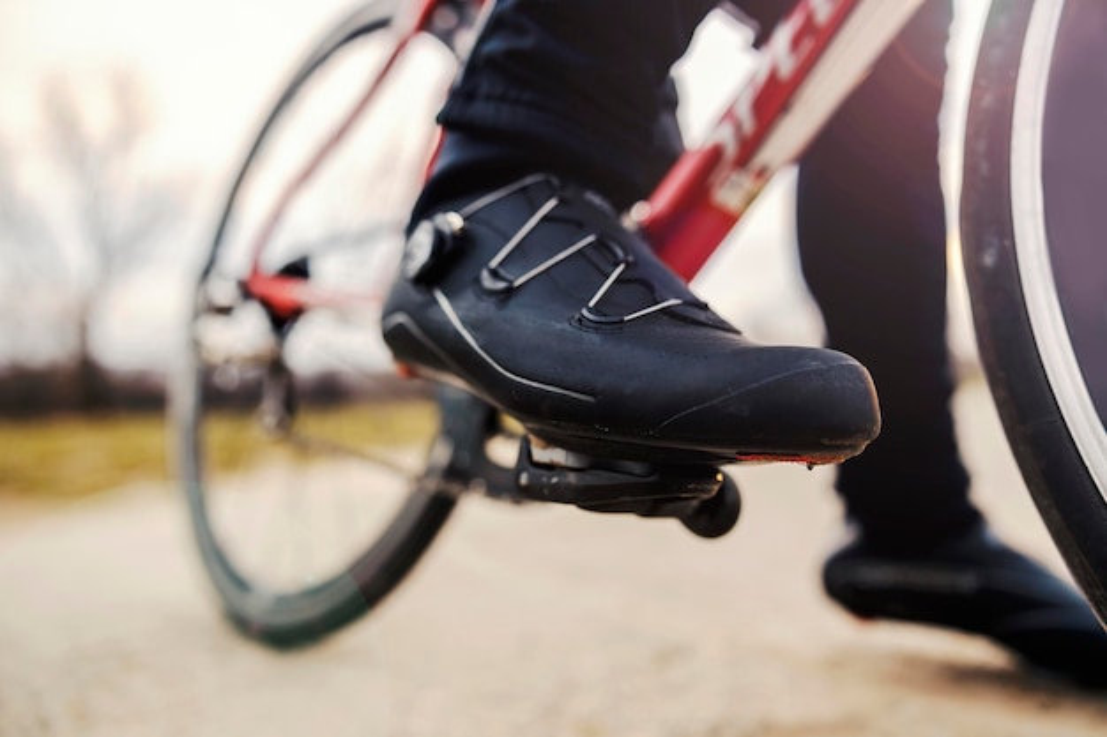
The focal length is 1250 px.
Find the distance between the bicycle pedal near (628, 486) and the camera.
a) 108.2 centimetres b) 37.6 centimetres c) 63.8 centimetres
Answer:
c
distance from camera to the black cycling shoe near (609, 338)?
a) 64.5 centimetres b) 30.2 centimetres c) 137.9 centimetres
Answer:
a
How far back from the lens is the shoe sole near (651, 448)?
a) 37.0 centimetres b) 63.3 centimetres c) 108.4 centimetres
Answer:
b
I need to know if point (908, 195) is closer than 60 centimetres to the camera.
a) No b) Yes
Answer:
a
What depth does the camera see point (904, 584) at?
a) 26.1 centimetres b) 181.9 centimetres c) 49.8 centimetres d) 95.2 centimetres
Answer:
d
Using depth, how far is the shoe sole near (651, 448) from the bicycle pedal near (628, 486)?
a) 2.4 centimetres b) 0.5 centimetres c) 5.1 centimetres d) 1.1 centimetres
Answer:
a
